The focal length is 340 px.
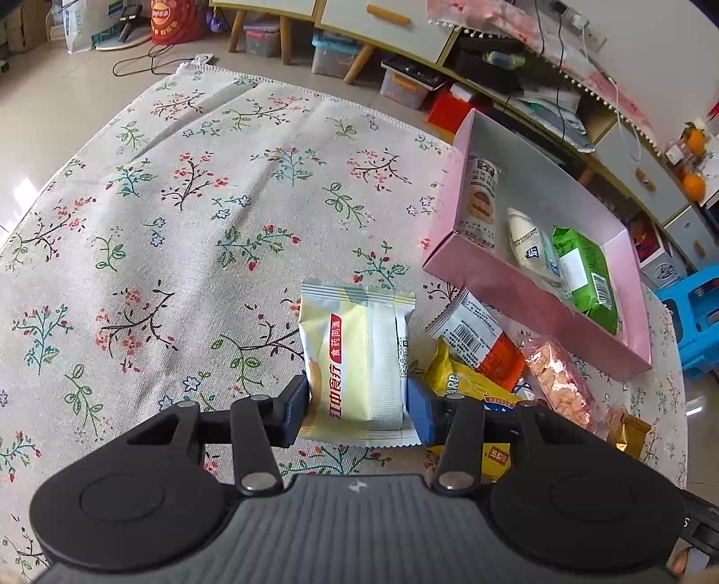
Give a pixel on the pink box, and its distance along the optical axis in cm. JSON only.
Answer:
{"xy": [477, 270], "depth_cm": 21.4}

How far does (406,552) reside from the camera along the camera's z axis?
42mm

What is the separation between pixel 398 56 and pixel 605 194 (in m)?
0.999

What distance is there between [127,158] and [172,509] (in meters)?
0.266

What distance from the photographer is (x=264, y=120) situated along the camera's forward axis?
0.258m

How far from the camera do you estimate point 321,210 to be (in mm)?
230

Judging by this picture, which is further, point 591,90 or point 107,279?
point 591,90

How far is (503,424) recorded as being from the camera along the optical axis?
87mm

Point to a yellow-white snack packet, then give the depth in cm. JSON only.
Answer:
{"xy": [355, 360], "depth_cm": 14.5}

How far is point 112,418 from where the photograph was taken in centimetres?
13.6

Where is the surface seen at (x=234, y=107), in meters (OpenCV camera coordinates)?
(-0.114, -0.185, 0.257)

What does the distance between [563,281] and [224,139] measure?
0.954 feet

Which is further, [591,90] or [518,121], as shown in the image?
[518,121]

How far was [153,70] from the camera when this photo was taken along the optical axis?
73.5cm

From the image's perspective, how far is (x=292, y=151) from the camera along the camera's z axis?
247mm

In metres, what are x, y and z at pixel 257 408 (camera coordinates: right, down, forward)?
(-0.030, 0.031, 0.094)

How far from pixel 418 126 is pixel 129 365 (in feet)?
3.275

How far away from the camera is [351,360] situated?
14.5 centimetres

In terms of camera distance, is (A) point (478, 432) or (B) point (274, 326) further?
(B) point (274, 326)
